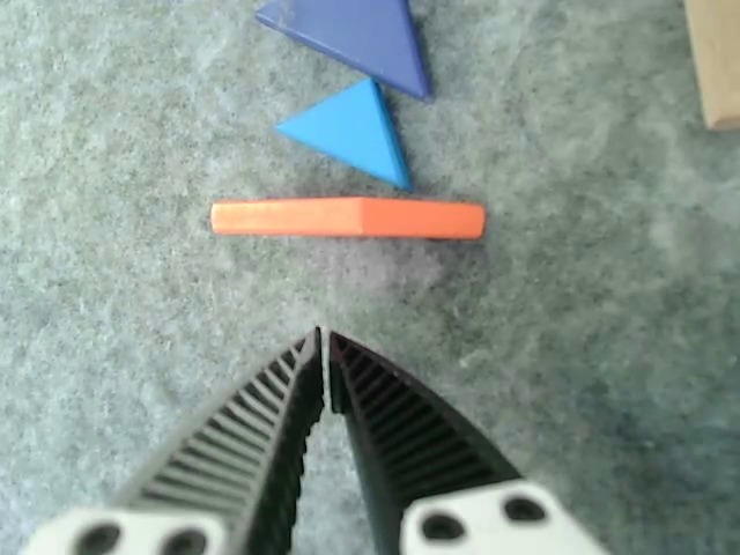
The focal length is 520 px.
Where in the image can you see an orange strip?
(348, 219)

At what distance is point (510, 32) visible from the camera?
15.7cm

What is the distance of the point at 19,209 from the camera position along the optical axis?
0.23 metres

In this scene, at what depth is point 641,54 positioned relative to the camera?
0.14 metres

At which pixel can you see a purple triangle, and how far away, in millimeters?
(353, 28), 166 millimeters

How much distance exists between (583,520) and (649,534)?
0.055 ft

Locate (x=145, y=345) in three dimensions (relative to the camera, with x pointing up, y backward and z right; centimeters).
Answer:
(-2.4, -20.3, -8.7)

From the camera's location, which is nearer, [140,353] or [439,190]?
[439,190]

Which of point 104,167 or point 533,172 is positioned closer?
point 533,172

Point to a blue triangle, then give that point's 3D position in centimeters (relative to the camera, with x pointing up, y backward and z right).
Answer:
(348, 128), at (4.9, -16.6, -0.6)

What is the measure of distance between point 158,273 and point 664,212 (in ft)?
0.57

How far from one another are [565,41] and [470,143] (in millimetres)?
39

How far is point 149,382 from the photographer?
0.663ft

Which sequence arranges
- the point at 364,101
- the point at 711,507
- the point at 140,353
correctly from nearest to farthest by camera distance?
the point at 711,507, the point at 364,101, the point at 140,353

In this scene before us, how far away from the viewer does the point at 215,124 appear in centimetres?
19.5

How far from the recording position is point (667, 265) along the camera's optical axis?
141 millimetres

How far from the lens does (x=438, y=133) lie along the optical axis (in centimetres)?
16.4

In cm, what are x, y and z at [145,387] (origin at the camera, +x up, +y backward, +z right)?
(-4.1, -20.3, -8.7)

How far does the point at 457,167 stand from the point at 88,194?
0.502 feet

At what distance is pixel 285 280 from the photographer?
0.598ft
